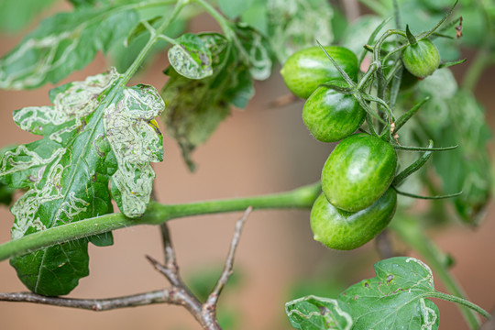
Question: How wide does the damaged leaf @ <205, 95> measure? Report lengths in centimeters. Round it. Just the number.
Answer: 4

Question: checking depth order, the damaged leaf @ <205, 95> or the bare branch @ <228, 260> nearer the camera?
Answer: bare branch

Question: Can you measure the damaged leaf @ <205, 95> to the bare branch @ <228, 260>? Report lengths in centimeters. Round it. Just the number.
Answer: 10

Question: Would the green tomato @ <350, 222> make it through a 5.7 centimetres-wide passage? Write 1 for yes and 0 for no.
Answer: 1

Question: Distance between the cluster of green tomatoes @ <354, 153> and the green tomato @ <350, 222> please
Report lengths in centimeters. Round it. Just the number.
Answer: 3

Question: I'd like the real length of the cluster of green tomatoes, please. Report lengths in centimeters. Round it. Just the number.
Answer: 8

